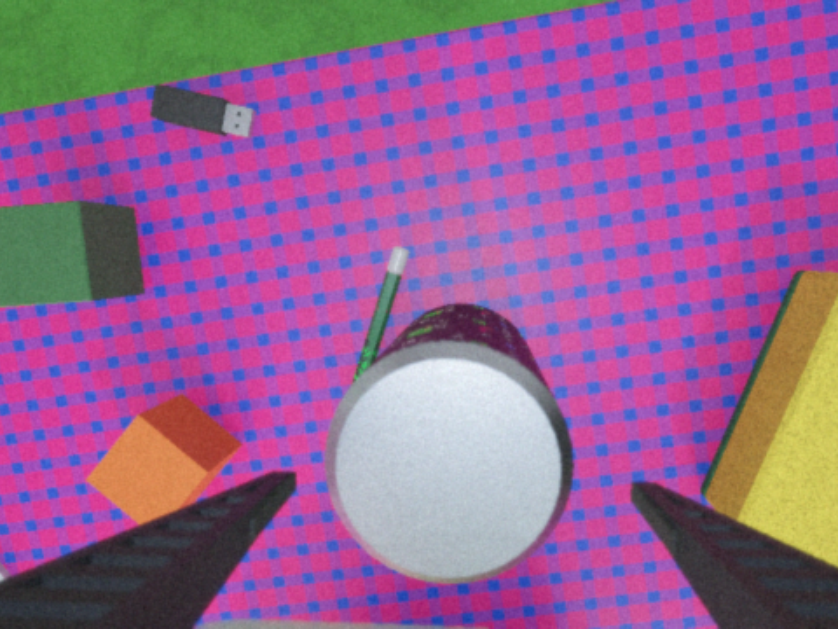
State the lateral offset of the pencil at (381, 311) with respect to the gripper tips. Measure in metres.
Left 0.037 metres.

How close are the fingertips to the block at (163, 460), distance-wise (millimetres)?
158 millimetres.

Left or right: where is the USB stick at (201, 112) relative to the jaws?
Left.

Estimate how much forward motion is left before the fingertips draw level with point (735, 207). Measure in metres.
0.122 metres.

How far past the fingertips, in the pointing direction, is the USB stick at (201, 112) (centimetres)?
11.5 centimetres.

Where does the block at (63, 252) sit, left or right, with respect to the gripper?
Left.

